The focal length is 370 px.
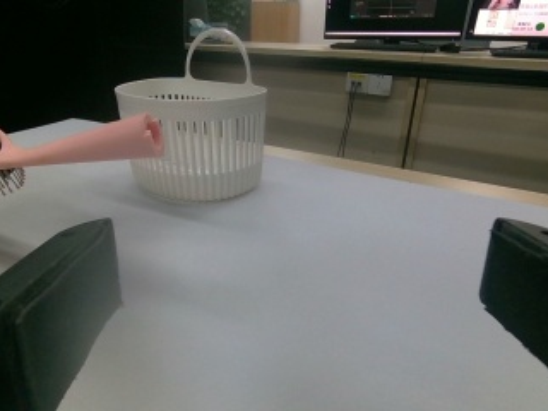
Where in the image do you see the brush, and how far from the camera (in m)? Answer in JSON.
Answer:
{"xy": [62, 149], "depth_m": 0.236}

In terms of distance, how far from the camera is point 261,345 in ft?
0.679

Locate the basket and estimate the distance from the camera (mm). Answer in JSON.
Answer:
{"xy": [190, 139], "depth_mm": 333}

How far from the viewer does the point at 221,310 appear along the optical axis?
0.231 metres

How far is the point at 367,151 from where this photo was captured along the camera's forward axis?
155.5cm

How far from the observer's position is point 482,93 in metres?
1.314

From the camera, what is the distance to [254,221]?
0.333 m

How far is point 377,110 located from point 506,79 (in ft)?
1.414

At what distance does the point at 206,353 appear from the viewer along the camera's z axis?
20.1cm

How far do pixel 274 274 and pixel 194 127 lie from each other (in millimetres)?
151

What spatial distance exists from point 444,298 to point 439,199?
166 millimetres

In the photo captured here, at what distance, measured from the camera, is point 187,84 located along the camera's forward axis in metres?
0.434

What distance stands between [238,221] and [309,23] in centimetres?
418.0

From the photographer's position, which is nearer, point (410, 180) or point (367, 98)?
point (410, 180)

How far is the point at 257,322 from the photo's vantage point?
0.222 m

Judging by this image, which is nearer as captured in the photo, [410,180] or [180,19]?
[410,180]

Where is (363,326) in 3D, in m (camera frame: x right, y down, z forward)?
(0.053, 0.071, 0.221)

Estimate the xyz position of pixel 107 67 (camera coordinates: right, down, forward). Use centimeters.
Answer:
(-64.3, -53.1, 141.0)

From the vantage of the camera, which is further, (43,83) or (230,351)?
(43,83)
